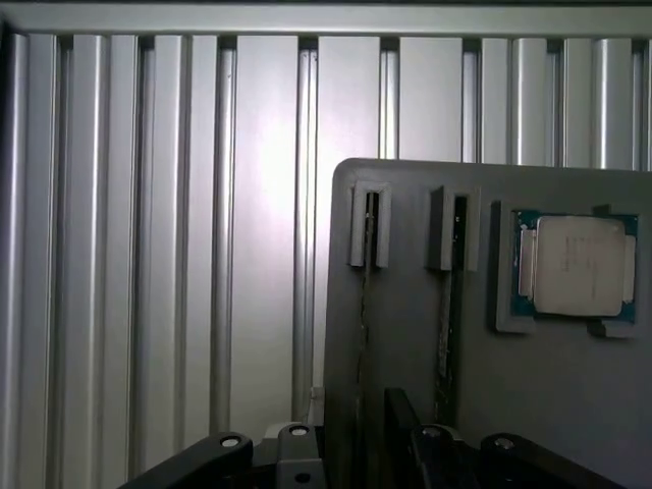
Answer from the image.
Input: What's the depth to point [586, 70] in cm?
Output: 19.2 cm
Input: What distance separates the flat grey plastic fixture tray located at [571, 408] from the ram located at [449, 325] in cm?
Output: 7.1 cm
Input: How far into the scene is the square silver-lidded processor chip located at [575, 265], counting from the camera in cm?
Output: 16.9 cm
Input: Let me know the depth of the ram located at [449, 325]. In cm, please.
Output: 17.2 cm
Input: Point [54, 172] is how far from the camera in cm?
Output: 19.6 cm
